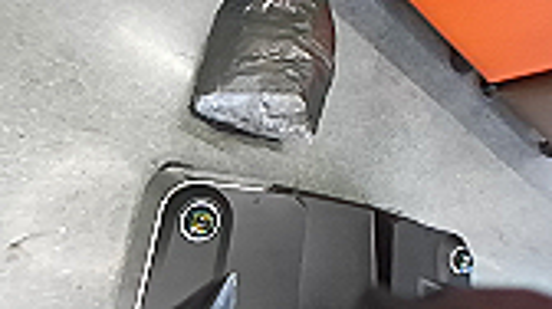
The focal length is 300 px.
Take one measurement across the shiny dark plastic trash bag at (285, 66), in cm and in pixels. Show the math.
Physical span ≈ 24.0 cm
Edge pixels: (208, 47), (329, 77)
Span in pixels = √((329 − 208)² + (77 − 47)²) = 125 px
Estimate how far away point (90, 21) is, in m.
0.633
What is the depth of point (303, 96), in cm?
53.8
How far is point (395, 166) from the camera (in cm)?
96.9
